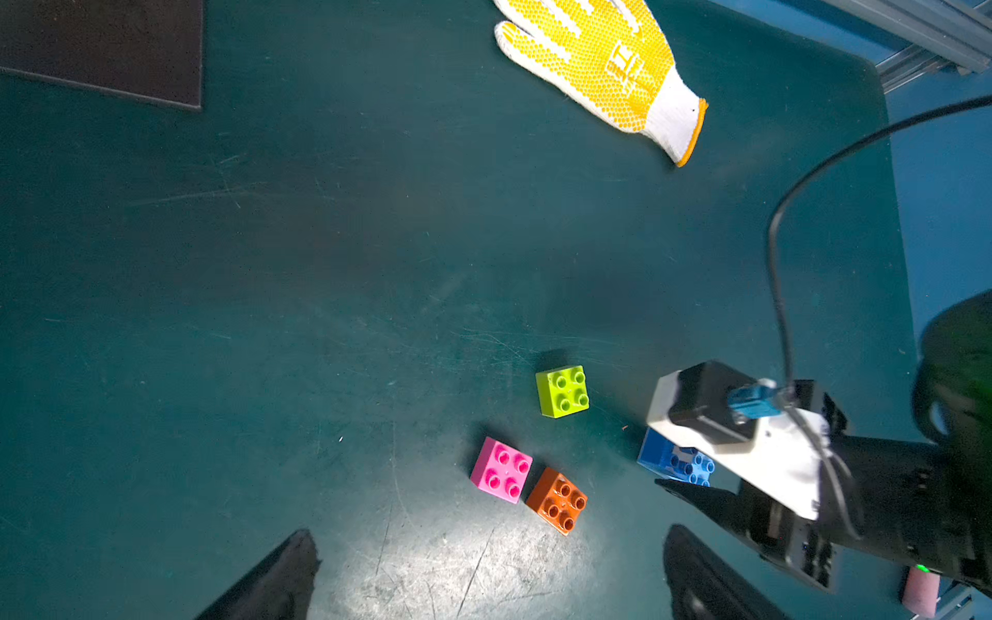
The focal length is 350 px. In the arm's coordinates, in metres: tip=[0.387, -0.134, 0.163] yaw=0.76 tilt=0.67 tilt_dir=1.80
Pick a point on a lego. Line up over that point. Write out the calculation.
Lego: at (501, 470)
Where the gripper would land: (411, 422)
Offset right in the image ≈ 0.058 m
Offset up in the image ≈ -0.032 m
Image right, in the arm's axes = (cos(yaw), sin(yaw)) = (cos(0.76), sin(0.76)) = (0.725, 0.689)
Image up, in the arm's axes = (-sin(yaw), cos(yaw)) = (-0.689, 0.725)
Move = offset right * image right + offset up * image up = 0.058 * (0.725, 0.689) + (-0.032) * (-0.689, 0.725) = (0.064, 0.017) m
Goal = tip + move = (0.387, -0.134) + (0.064, 0.017) = (0.451, -0.117) m
Length of the move = sqrt(0.064^2 + 0.017^2) = 0.066 m
Lined up before moving (within 0.02 m)? 0.066 >= 0.02, so no
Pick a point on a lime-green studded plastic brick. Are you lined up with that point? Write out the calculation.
Lime-green studded plastic brick: at (563, 394)
Where the gripper would land: (411, 422)
Offset right in the image ≈ 0.108 m
Offset up in the image ≈ 0.013 m
Image right, in the arm's axes = (cos(yaw), sin(yaw)) = (cos(0.76), sin(0.76)) = (0.725, 0.689)
Image up, in the arm's axes = (-sin(yaw), cos(yaw)) = (-0.689, 0.725)
Move = offset right * image right + offset up * image up = 0.108 * (0.725, 0.689) + 0.013 * (-0.689, 0.725) = (0.069, 0.084) m
Goal = tip + move = (0.387, -0.134) + (0.069, 0.084) = (0.456, -0.050) m
Length of the move = sqrt(0.069^2 + 0.084^2) = 0.109 m
Lined up (within 0.02 m)? 0.109 >= 0.02, so no
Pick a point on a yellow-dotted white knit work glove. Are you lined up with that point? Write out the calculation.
Yellow-dotted white knit work glove: at (594, 46)
Where the gripper would land: (411, 422)
Offset right in the image ≈ 0.143 m
Offset up in the image ≈ 0.283 m
Image right, in the arm's axes = (cos(yaw), sin(yaw)) = (cos(0.76), sin(0.76)) = (0.725, 0.689)
Image up, in the arm's axes = (-sin(yaw), cos(yaw)) = (-0.689, 0.725)
Move = offset right * image right + offset up * image up = 0.143 * (0.725, 0.689) + 0.283 * (-0.689, 0.725) = (-0.091, 0.304) m
Goal = tip + move = (0.387, -0.134) + (-0.091, 0.304) = (0.296, 0.170) m
Length of the move = sqrt((-0.091)^2 + 0.304^2) = 0.317 m
Lined up (within 0.02 m)? 0.317 >= 0.02, so no
